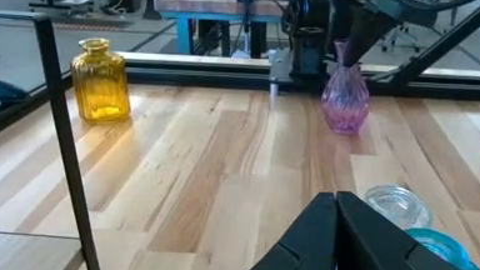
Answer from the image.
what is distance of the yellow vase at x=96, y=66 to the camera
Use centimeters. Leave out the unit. 48.9
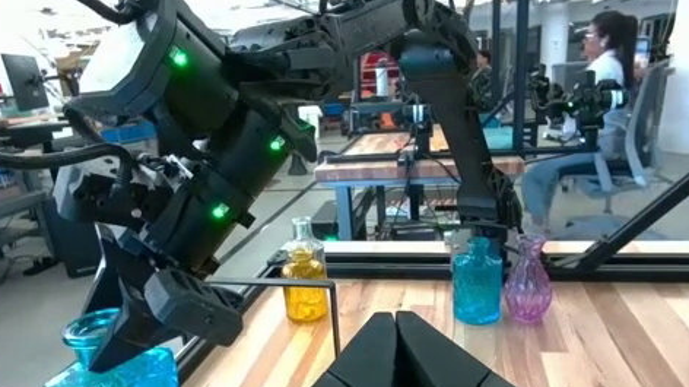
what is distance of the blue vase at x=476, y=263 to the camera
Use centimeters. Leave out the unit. 62.1
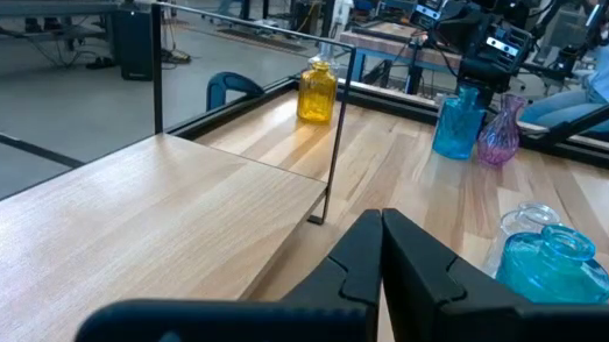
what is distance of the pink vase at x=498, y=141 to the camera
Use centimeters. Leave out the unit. 58.4
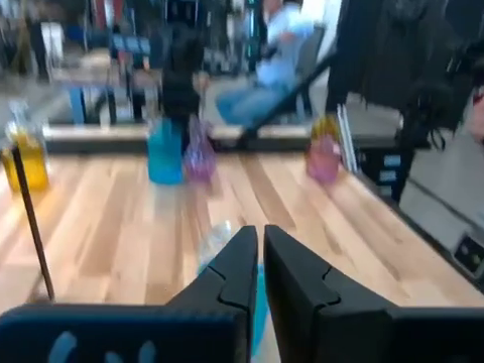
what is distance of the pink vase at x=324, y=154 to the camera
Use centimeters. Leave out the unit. 63.9
